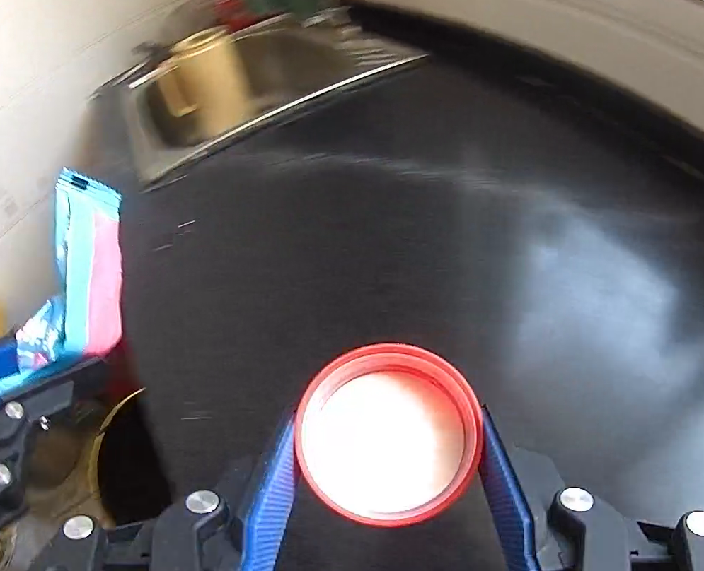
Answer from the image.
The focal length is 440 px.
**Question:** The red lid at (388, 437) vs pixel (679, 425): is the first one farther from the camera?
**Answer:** No

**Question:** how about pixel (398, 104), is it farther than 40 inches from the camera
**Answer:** No

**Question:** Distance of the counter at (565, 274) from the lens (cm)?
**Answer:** 27.7 centimetres

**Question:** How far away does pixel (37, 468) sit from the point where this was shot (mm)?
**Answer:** 980 millimetres

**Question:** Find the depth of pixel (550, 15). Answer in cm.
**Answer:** 38.8 centimetres

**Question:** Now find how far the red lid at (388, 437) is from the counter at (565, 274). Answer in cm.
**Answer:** 22.1 centimetres

